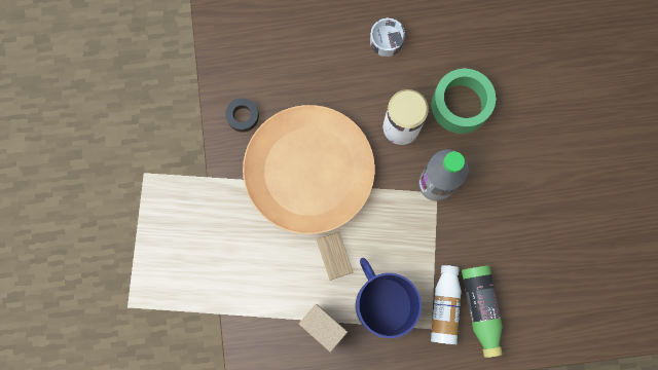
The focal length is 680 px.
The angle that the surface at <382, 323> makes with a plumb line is 90 degrees.
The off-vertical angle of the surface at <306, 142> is 90 degrees.
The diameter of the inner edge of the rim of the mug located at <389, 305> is 9 cm.
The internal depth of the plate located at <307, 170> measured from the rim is 2 cm.
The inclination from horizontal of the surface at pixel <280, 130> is 29 degrees.
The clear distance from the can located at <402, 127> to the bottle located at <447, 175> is 6 cm.
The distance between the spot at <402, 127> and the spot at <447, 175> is 12 cm.
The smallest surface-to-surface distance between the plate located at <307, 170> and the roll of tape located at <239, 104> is 2 cm.
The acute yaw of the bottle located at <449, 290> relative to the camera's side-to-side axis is 83 degrees.
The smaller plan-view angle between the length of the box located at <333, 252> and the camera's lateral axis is 72 degrees.
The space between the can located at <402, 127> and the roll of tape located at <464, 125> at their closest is 3 cm.
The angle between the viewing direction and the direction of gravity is 11 degrees.
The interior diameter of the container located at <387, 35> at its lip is 6 cm.
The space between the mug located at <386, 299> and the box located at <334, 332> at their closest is 3 cm.
